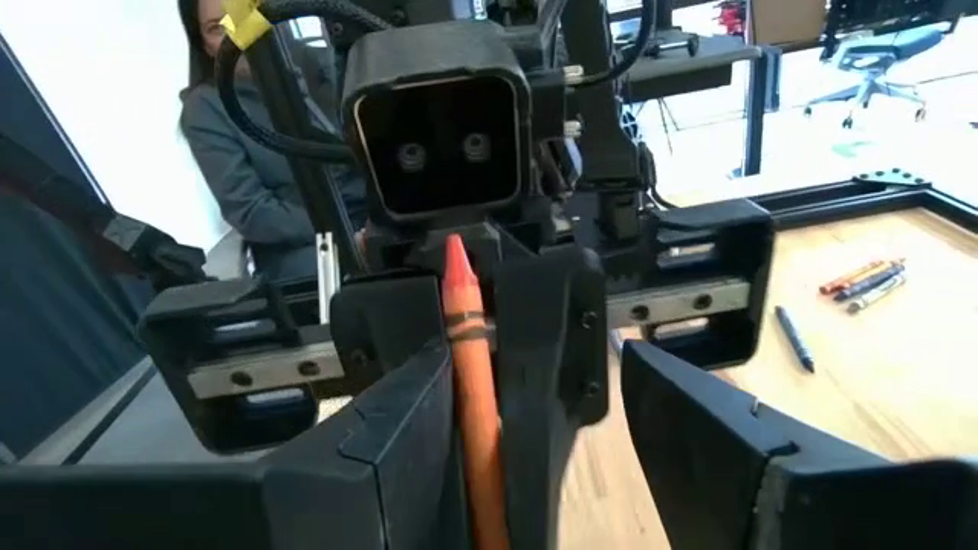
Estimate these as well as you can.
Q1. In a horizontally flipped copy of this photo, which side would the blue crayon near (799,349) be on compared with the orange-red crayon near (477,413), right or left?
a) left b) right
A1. a

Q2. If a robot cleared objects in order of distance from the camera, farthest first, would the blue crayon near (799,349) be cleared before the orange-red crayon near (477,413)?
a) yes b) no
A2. a

